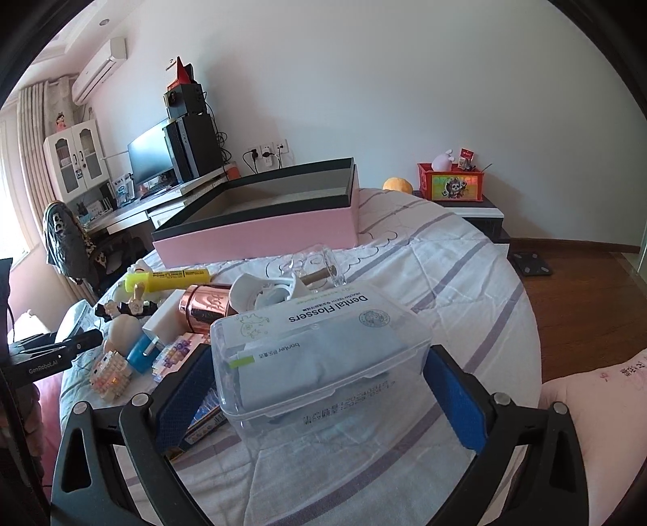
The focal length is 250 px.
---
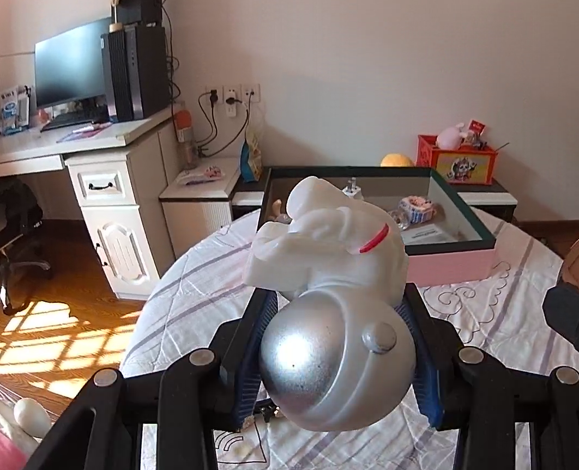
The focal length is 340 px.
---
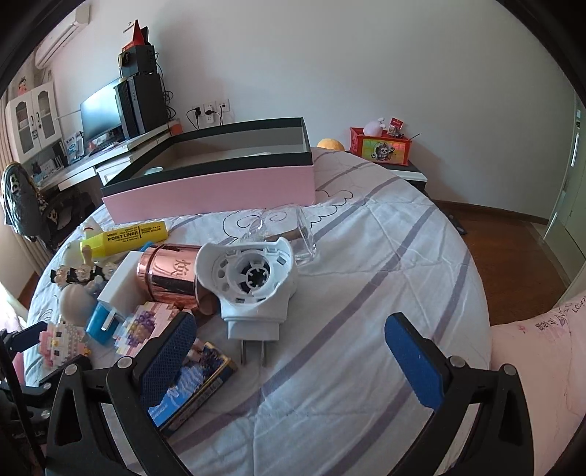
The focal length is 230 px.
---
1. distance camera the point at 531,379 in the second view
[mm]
64 mm
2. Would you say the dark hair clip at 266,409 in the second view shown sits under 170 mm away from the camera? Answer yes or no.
No
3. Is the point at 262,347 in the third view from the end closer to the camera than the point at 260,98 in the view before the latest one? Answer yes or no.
Yes
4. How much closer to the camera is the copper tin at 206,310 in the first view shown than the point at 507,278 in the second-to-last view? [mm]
193 mm
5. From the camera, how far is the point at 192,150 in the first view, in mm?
1087 mm
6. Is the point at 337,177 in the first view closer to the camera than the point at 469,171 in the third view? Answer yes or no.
Yes
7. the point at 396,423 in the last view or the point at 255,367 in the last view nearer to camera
The point at 396,423 in the last view
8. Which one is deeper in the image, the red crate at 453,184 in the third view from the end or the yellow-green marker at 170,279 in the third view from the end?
The red crate
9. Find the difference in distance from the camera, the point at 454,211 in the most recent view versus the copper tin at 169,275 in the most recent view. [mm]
1335 mm
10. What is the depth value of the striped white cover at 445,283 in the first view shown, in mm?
184 mm
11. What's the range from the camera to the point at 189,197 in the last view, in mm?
230 mm
